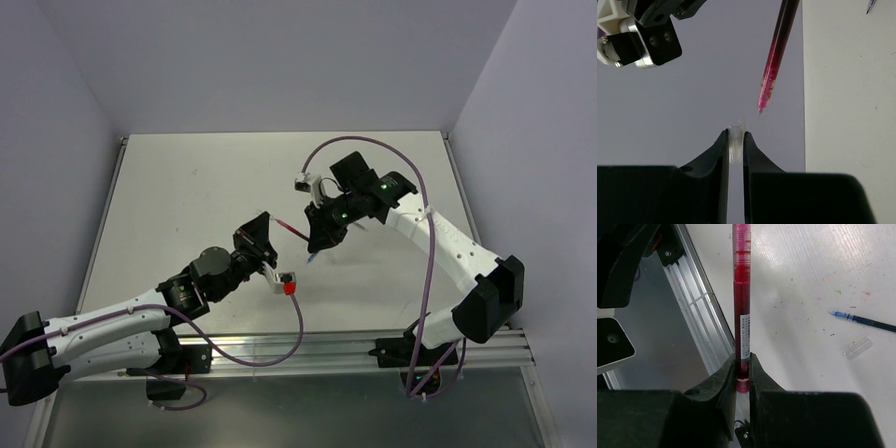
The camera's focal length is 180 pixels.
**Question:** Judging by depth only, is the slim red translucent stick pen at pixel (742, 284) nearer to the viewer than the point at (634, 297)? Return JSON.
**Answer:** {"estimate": true}

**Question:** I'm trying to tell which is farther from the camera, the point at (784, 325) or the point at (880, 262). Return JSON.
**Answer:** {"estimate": "point at (784, 325)"}

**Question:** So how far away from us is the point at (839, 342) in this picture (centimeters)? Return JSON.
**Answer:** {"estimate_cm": 29.9}

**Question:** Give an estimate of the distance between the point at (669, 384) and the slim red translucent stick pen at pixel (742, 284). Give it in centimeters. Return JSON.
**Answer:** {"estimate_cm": 49.5}

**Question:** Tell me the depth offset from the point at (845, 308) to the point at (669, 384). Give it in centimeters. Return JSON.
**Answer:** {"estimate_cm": 22.3}

